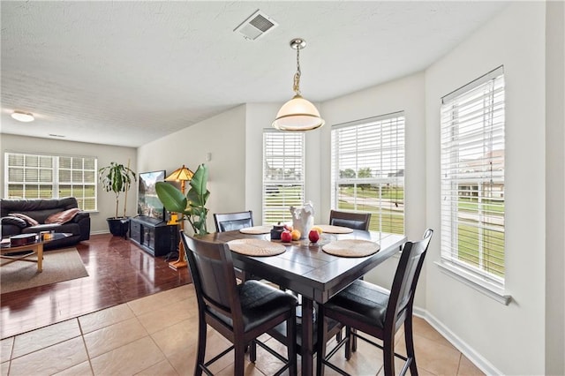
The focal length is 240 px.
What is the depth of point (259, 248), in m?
1.624
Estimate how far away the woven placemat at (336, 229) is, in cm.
221.1
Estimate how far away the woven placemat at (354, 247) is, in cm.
160.4
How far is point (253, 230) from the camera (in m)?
2.193
